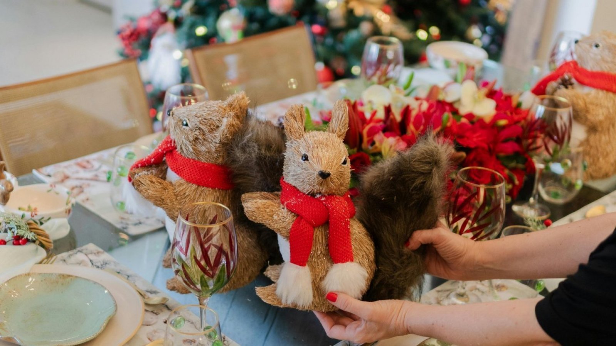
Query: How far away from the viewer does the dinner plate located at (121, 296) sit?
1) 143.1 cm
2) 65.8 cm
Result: 1
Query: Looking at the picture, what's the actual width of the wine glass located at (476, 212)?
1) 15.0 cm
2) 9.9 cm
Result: 2
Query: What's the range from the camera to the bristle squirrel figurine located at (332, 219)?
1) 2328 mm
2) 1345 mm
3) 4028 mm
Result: 2
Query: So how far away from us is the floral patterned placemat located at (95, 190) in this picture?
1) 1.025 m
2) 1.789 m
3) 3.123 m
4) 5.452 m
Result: 2
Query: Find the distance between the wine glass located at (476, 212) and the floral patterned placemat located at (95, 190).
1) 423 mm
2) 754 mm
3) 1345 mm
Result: 2
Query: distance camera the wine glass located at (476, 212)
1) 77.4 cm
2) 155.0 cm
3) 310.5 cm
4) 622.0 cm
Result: 2
